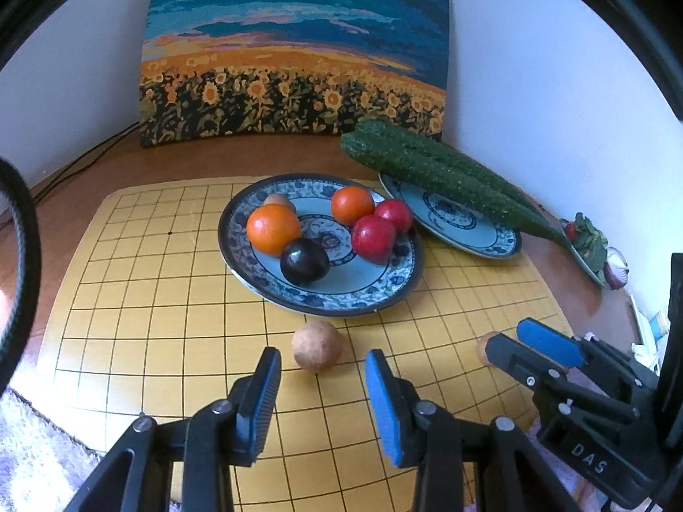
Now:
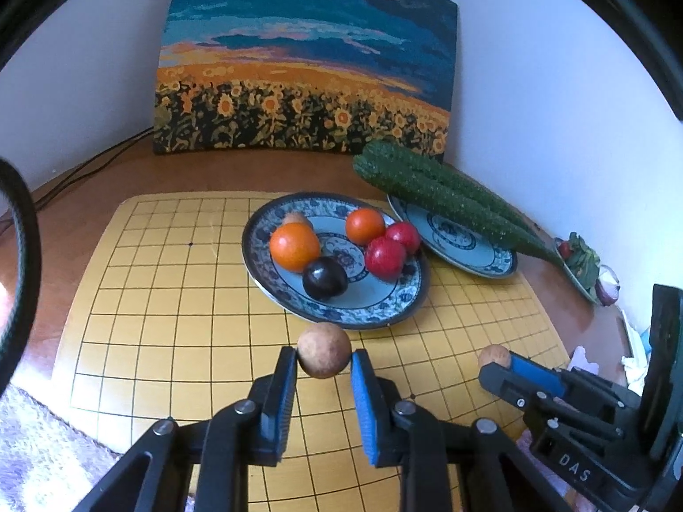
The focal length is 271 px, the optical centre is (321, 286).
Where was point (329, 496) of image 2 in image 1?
[306, 501]
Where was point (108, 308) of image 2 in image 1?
[87, 302]
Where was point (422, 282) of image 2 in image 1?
[416, 264]
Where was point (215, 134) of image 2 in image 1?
[201, 123]
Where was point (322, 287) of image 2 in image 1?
[300, 270]
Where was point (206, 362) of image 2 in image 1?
[180, 355]
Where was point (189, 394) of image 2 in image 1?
[164, 389]
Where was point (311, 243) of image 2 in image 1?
[289, 224]
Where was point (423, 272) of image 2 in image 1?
[417, 252]
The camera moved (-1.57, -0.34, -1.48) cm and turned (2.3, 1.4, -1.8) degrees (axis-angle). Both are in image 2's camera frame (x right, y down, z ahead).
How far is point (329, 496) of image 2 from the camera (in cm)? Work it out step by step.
Match in image 1: (306, 501)
Lens distortion: too large to triangulate
Depth ~ 10.6 cm
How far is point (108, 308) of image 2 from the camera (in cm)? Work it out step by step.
Match in image 1: (87, 302)
Lens distortion: too large to triangulate
Depth ~ 14.4 cm
